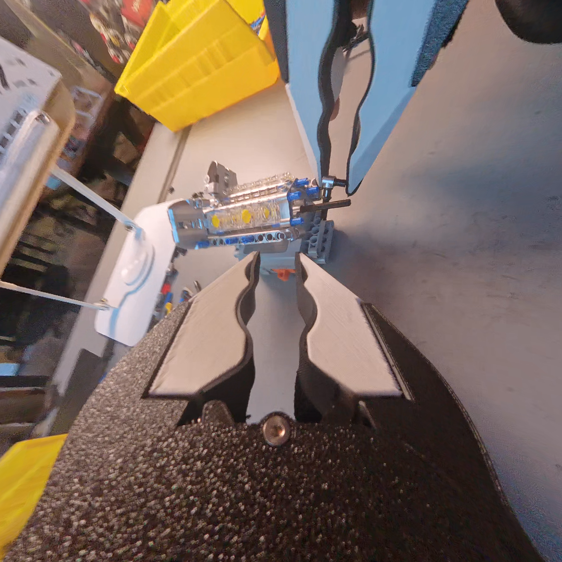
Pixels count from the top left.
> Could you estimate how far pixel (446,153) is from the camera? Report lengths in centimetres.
I'd estimate 17.7 cm.
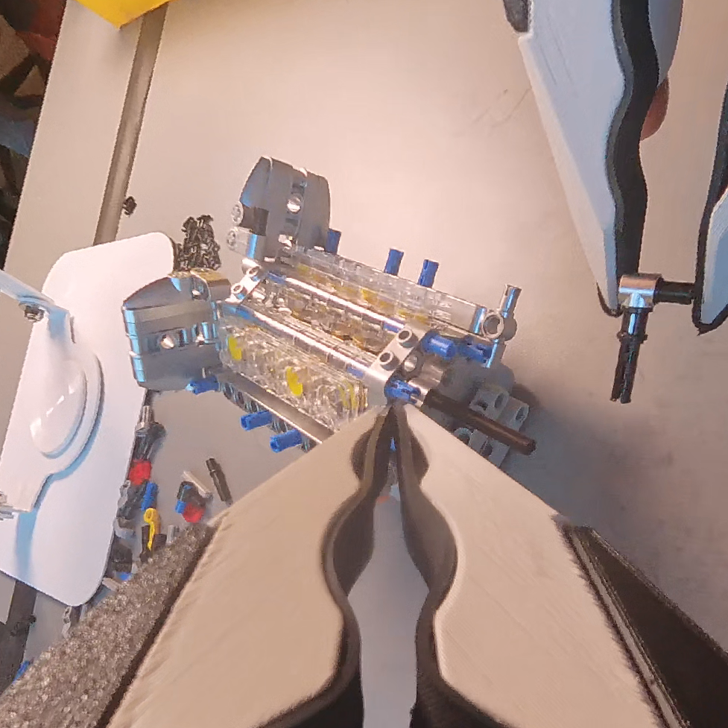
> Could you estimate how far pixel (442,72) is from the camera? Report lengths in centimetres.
I'd estimate 28.5 cm.
